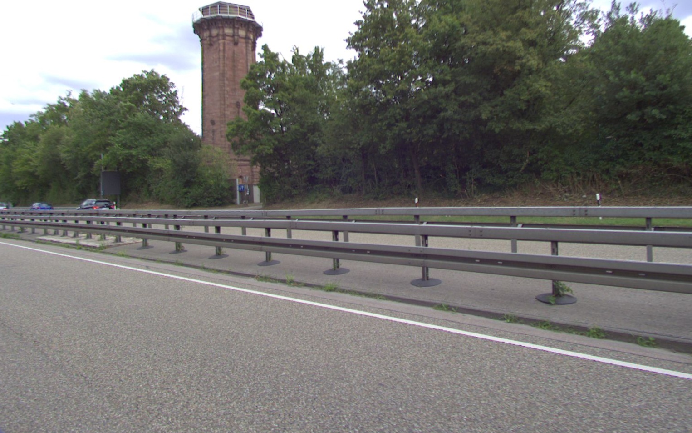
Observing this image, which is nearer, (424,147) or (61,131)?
(424,147)

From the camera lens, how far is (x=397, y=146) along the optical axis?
27488 mm

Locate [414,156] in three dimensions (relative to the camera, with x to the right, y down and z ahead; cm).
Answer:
(406, -351, 2702)

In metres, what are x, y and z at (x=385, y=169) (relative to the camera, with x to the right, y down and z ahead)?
(2.51, -2.92, 28.82)

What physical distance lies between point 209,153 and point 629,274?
47522mm

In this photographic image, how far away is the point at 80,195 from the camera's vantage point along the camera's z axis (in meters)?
74.0

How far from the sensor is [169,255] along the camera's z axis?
12.6m

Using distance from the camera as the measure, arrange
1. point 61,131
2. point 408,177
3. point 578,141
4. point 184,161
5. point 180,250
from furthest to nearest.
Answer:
point 61,131 > point 184,161 > point 408,177 > point 578,141 > point 180,250

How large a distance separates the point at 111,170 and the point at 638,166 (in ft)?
171

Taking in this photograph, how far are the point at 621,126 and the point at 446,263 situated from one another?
18051 mm

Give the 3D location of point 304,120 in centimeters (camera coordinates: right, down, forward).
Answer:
(-305, -688, 3289)

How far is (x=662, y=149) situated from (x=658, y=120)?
257 centimetres

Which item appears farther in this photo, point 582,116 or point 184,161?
point 184,161

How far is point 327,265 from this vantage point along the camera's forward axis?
31.3ft

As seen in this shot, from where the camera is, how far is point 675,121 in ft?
63.5

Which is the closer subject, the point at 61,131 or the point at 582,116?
the point at 582,116

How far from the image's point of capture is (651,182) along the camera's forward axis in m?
20.3

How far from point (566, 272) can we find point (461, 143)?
67.9 feet

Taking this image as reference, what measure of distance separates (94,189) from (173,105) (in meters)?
17.3

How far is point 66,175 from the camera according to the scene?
72.5 m

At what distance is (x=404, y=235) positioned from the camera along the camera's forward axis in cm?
762

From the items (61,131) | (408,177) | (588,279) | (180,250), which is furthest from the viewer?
(61,131)

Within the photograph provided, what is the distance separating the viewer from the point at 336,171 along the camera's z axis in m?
35.6
